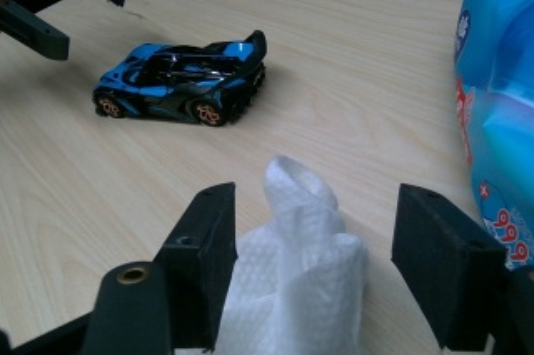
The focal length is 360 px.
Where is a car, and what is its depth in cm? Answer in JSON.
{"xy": [182, 84], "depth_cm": 24.5}
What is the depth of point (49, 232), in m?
0.217
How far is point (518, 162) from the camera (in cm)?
12.7
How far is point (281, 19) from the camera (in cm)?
33.2
